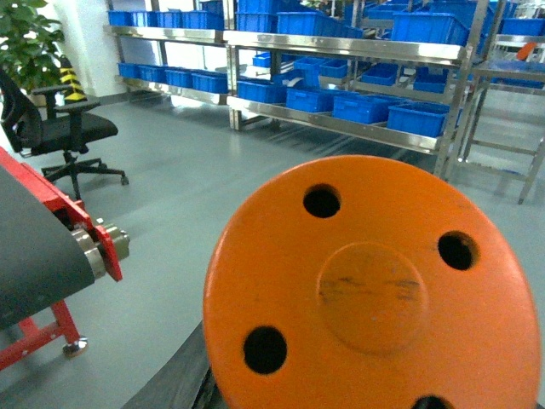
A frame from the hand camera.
Of the orange cap located at (375, 290) and the surface at (427, 29), which has the smaller depth? the orange cap located at (375, 290)
Of the surface at (36, 251) and the surface at (229, 342), which has the smaller depth? the surface at (229, 342)
Of the surface at (443, 40) and the surface at (312, 260), which has the smaller depth? the surface at (312, 260)
What's the z-distance of the surface at (394, 211) from the camera? No need to be exact. 83 millimeters
What is the distance between the camera and the surface at (356, 173)? No need to be exact. 86 millimeters
